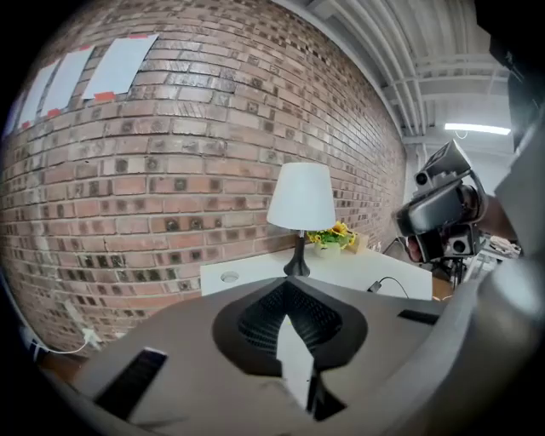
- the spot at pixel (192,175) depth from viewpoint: 33.8 centimetres
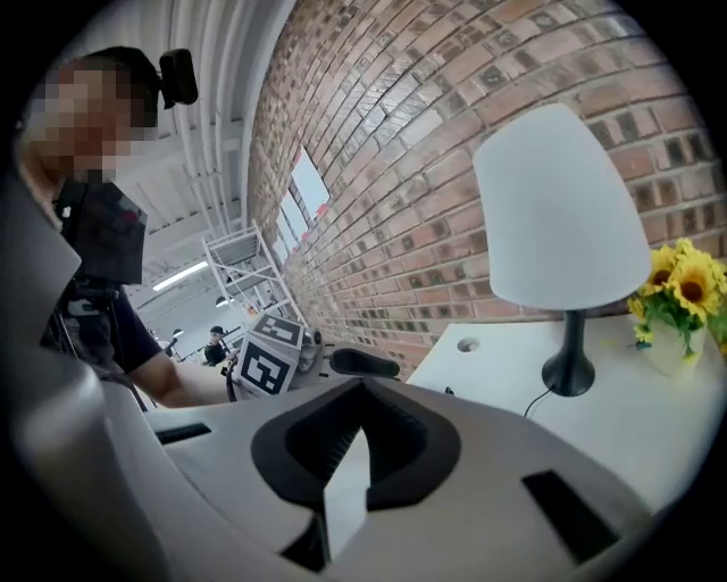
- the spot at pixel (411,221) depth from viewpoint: 44.7 centimetres
